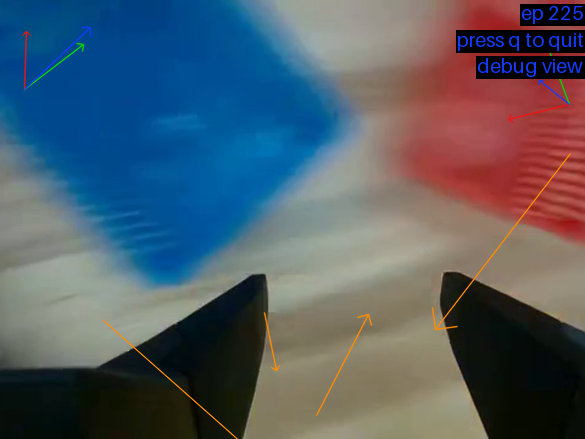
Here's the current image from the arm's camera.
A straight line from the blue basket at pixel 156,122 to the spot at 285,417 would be 18 centimetres long.
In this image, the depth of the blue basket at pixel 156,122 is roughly 23 centimetres.
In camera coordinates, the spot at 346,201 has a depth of 24 centimetres.
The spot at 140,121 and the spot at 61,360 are 14 centimetres apart.
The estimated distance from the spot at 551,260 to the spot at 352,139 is 15 centimetres.
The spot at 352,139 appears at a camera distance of 24 centimetres.
